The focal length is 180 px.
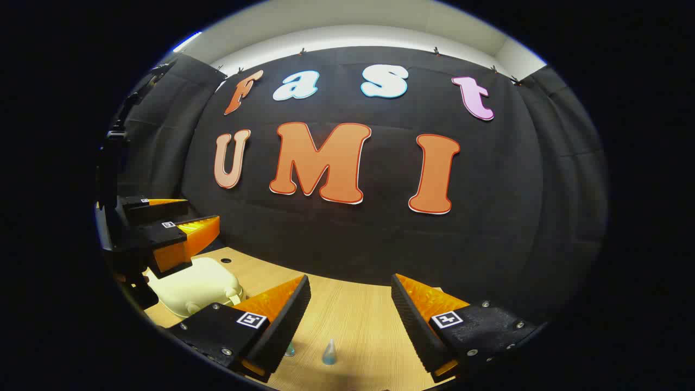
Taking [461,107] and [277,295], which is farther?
[461,107]

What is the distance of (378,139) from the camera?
567 mm

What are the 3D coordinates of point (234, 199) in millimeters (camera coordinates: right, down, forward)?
(-545, -5, 698)

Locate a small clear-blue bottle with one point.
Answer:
(329, 353)

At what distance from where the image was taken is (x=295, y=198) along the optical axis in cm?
63.5

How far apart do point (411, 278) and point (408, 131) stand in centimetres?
63.8

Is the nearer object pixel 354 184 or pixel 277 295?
pixel 277 295

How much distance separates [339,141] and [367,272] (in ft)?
1.884

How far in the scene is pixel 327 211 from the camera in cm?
61.9

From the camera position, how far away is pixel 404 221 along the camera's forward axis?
1.901ft

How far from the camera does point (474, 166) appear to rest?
1.697 feet

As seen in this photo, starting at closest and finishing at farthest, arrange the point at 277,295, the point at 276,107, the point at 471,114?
the point at 277,295
the point at 471,114
the point at 276,107

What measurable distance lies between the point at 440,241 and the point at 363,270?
32.2cm

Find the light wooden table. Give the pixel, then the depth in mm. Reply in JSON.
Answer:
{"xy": [358, 320], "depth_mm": 430}

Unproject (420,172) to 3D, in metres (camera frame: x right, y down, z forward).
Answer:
(0.235, -0.105, 0.554)

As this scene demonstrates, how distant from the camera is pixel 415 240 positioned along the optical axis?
584 mm

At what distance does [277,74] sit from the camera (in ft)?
2.199

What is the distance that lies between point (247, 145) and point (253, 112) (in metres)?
0.221

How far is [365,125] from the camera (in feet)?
1.874
